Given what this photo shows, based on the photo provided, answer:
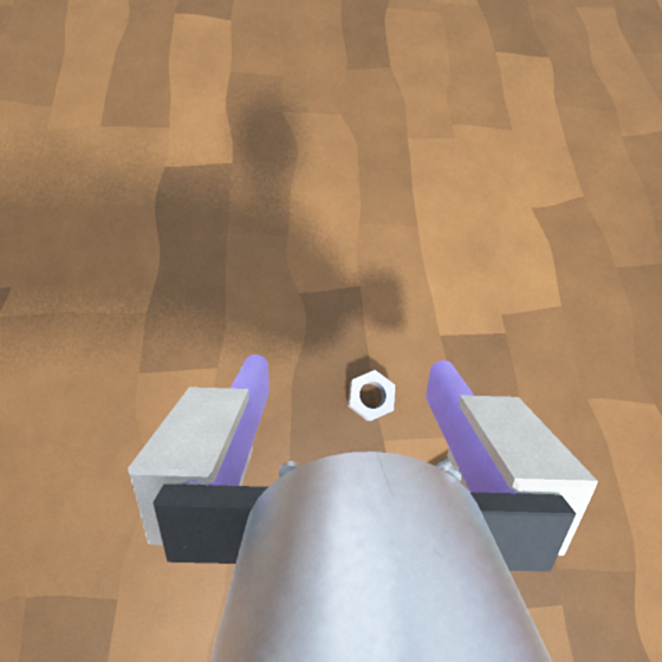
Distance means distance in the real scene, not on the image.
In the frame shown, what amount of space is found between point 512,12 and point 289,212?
1.016ft

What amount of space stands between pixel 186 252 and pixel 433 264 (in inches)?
6.87

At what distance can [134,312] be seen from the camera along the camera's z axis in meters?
0.211

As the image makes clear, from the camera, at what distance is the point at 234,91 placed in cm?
26.5

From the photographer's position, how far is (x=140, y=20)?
0.281m

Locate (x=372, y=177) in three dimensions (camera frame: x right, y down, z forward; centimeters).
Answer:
(3.2, -11.8, 25.0)

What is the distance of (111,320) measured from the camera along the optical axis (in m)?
0.208

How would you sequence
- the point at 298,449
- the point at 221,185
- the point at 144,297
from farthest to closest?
the point at 221,185
the point at 144,297
the point at 298,449

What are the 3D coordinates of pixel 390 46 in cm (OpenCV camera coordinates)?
(5.3, -25.5, 28.9)

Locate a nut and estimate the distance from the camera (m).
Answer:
(384, 391), 0.195 m

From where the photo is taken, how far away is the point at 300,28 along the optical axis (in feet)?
0.948

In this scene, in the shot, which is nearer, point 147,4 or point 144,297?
point 144,297

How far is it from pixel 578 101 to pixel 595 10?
127 millimetres

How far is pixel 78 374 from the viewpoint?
0.650 feet

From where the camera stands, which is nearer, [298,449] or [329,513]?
[329,513]

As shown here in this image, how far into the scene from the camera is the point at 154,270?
0.719 ft

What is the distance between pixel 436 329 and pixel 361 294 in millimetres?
56

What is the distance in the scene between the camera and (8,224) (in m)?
0.222
